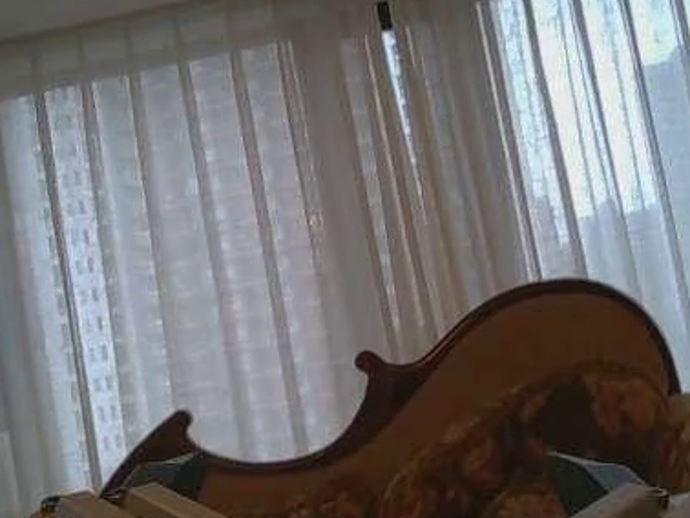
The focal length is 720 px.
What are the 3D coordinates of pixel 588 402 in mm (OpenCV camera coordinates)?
(566, 334, 1638)

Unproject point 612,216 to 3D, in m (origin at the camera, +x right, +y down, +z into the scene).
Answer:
(0.968, -0.153, 2.594)

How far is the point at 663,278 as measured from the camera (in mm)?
2546

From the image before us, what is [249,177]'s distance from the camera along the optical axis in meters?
2.69

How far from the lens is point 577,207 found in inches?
102.71

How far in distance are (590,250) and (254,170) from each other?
1264 millimetres

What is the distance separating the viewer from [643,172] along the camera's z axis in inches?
102.40

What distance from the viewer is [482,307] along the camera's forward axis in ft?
6.49

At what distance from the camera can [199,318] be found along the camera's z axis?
264.0 centimetres

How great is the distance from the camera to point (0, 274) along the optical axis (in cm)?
272.9

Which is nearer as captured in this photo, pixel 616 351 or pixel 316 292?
pixel 616 351

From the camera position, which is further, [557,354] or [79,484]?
[79,484]

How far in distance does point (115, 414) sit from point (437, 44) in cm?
183.4

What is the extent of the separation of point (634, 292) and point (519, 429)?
1.10 metres

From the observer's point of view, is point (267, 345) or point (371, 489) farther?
point (267, 345)

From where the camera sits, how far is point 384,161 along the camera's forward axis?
2665 millimetres

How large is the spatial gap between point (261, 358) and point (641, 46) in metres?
1.80

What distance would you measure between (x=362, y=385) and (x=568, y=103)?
1283mm

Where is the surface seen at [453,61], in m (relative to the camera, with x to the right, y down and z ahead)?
(0.407, -0.738, 2.721)

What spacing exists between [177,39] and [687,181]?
1957 mm

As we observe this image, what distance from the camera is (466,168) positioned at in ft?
8.77
